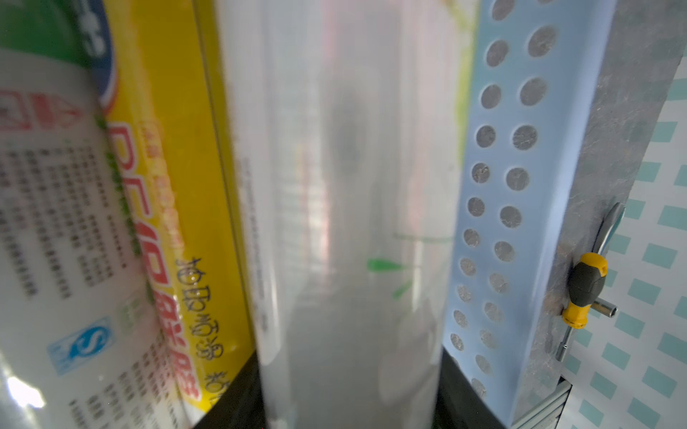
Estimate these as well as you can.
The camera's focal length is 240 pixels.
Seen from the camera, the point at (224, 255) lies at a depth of three inches.
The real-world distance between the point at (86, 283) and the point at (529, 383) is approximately twenty inches.
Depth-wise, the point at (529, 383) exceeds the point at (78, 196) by twelve inches.
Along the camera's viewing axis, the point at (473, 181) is four inches out.
